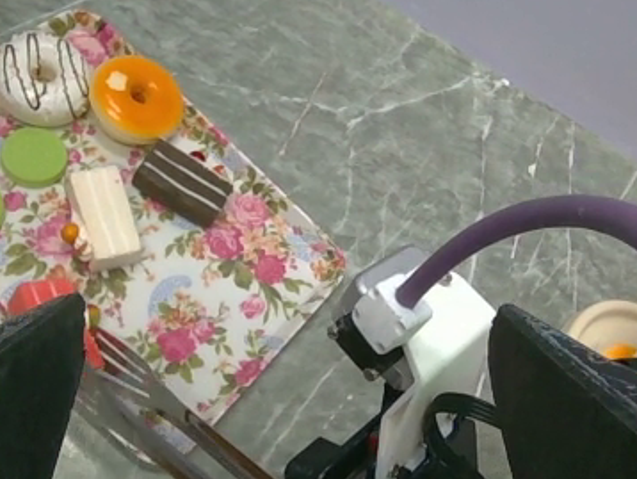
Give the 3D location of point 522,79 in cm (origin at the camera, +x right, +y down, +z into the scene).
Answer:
(20.9, -16.4, 71.3)

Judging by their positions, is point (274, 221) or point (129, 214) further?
point (274, 221)

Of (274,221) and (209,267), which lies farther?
(274,221)

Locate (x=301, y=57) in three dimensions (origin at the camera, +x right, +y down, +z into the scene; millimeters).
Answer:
(-15, -162, 620)

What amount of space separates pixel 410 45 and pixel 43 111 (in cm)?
35.9

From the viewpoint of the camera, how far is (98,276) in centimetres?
47.2

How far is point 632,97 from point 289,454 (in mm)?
486

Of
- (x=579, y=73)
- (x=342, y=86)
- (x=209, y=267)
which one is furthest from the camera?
(x=579, y=73)

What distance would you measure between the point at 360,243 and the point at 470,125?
187 millimetres

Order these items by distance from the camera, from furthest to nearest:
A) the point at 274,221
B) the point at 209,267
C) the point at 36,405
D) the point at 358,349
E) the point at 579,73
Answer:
the point at 579,73 → the point at 274,221 → the point at 209,267 → the point at 358,349 → the point at 36,405

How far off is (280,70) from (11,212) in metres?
0.258

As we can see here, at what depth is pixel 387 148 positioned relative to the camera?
2.024 feet

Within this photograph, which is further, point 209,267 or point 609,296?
point 609,296

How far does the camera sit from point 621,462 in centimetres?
8.5

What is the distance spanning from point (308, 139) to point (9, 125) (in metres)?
0.233

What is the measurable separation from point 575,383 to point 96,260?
0.394 m

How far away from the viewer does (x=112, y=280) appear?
0.475 metres

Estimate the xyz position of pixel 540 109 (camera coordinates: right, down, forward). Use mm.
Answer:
(227, -133, 714)

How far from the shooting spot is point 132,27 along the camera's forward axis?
1.855 feet

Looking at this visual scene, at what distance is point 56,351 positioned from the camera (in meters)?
0.134

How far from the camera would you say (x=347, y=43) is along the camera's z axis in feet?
2.129

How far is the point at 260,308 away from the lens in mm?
509

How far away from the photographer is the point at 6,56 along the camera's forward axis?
1.559 feet
